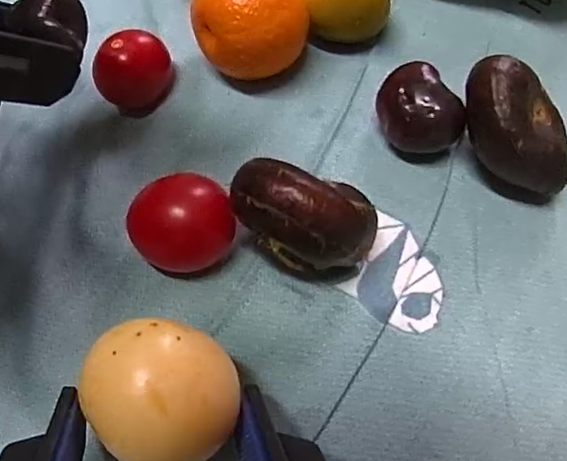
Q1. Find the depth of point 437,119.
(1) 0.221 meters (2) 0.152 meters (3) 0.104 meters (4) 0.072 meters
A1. 2

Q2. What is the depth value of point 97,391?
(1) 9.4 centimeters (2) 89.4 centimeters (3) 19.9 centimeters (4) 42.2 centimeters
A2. 1

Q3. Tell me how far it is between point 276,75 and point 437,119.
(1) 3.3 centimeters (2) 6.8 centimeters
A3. 2

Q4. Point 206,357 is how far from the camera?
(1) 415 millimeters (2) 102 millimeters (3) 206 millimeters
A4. 2

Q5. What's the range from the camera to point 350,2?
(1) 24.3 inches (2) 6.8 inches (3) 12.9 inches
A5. 2

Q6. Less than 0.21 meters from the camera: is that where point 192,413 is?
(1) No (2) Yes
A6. 2

